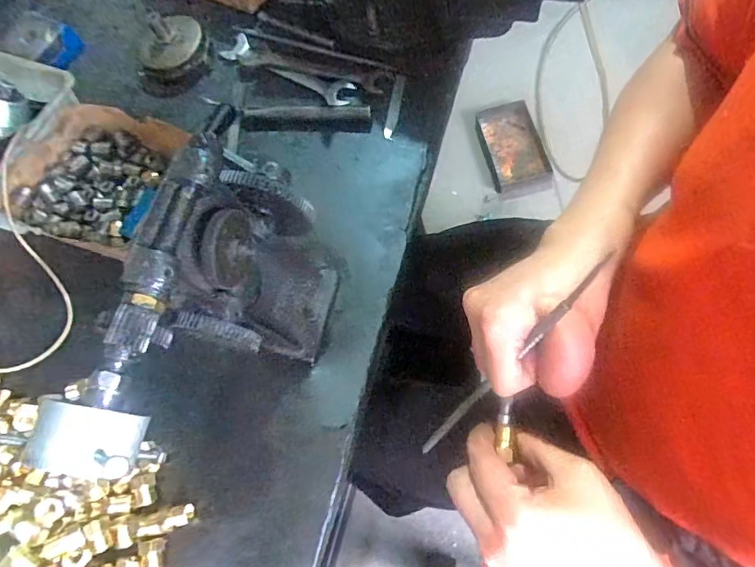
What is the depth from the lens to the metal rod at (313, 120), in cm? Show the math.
Edge pixels: (239, 119), (372, 119)
Physical size across the line of sight ≈ 13.5 cm
Size in pixels = 372 - 239 = 133 px
Focal length ≈ 490 px
Distance from the camera = focal length · physical size / size in pixels = 490 · 13.5 / 133 = 49.7 cm
